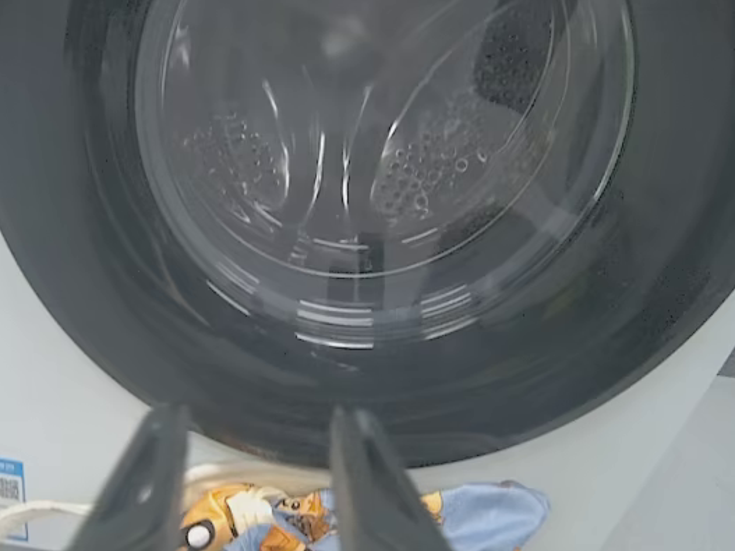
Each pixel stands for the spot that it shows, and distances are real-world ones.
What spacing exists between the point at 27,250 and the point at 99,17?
15.2 centimetres

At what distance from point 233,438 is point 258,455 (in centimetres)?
5.8

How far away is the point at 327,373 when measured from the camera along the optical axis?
50.1cm

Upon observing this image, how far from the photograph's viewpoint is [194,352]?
1.564ft

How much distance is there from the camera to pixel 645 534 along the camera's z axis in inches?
34.60

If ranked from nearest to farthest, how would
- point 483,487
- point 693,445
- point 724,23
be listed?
1. point 724,23
2. point 483,487
3. point 693,445

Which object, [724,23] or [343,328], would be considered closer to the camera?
[724,23]

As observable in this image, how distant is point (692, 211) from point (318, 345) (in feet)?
0.843

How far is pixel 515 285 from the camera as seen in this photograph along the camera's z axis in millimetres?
513

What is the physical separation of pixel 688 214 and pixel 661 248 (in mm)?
26

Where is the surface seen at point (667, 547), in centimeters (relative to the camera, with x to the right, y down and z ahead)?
(37.8, 34.5, 87.0)

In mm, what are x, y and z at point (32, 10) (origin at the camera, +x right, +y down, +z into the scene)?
(-183, -146, 367)

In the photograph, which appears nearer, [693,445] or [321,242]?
[321,242]

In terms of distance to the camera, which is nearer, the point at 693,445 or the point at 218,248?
the point at 218,248

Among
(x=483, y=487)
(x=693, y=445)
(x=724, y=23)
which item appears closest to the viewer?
(x=724, y=23)

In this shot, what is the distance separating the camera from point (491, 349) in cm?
49.9

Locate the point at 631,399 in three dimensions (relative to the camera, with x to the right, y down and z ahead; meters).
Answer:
(0.206, 0.099, 0.553)

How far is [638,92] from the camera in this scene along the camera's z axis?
437 mm

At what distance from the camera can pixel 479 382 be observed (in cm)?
50.2

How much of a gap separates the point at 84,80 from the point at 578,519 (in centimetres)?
54.1

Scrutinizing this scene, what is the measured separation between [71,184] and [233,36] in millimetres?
136

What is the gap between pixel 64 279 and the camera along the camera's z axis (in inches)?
17.17

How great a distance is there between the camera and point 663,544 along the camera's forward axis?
87.3 cm
